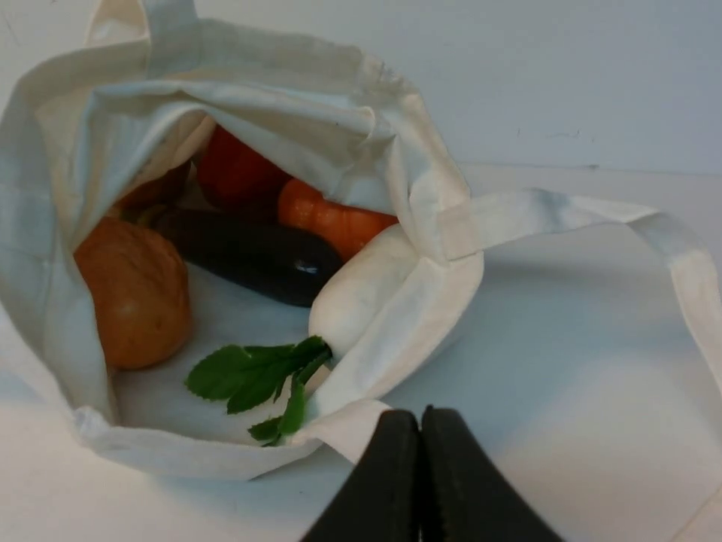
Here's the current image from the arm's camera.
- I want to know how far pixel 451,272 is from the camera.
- Somewhere near 0.287 meters.
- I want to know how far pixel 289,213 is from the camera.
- Somewhere near 0.377 meters.
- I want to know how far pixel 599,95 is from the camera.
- Somewhere near 0.489 meters.
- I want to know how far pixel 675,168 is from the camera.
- Somewhere near 0.521 meters.
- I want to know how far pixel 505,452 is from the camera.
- Somewhere near 0.292 meters.
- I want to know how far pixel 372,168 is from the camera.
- Somewhere near 0.331 meters.
